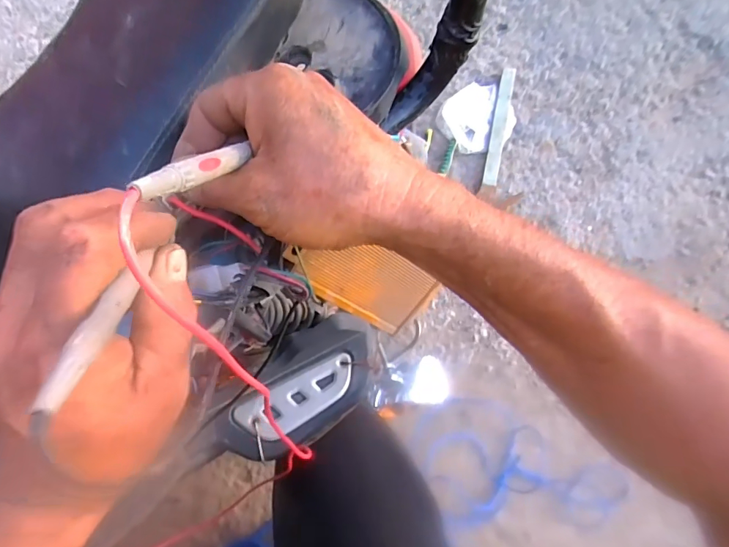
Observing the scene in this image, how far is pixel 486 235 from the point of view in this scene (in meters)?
0.20

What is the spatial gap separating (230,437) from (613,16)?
3.823 feet

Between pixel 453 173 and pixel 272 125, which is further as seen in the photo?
pixel 453 173

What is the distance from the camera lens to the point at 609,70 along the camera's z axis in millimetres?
990

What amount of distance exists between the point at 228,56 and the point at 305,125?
10.4 cm

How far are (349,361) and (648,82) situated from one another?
934mm

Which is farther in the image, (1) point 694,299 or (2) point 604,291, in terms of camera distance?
(1) point 694,299

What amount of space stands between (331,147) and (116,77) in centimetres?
15.8

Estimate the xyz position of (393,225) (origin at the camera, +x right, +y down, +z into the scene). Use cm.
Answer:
(1.2, -2.1, 20.3)

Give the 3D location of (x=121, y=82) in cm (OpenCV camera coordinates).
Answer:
(-14.1, -11.0, 26.2)

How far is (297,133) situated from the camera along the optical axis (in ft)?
0.64

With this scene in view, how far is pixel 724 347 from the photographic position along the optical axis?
0.22 meters

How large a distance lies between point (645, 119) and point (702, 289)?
371mm

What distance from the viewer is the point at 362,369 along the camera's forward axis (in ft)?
1.58

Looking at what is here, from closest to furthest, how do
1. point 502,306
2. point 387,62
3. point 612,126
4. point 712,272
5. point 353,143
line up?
1. point 353,143
2. point 502,306
3. point 387,62
4. point 712,272
5. point 612,126

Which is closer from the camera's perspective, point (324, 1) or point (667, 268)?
point (324, 1)

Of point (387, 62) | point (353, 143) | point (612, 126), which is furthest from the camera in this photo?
point (612, 126)

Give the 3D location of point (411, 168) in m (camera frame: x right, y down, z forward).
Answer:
(0.021, -0.048, 0.208)

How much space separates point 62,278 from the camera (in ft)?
0.51

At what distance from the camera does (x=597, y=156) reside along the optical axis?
3.032 ft

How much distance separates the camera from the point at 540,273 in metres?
0.21

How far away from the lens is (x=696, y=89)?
0.98 m

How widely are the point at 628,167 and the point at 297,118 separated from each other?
3.021 ft
